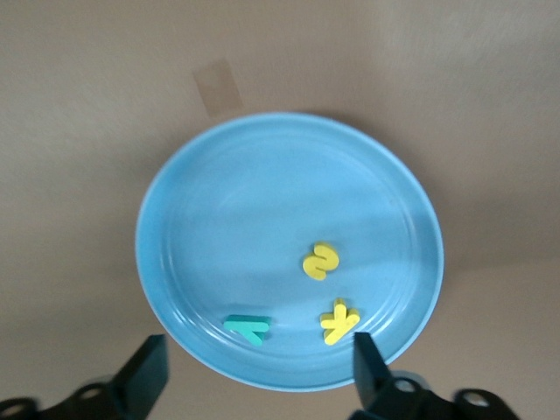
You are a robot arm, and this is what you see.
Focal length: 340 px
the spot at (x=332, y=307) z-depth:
243 mm.
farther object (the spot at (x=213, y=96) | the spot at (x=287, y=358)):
The spot at (x=287, y=358).
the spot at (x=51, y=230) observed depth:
255 mm.
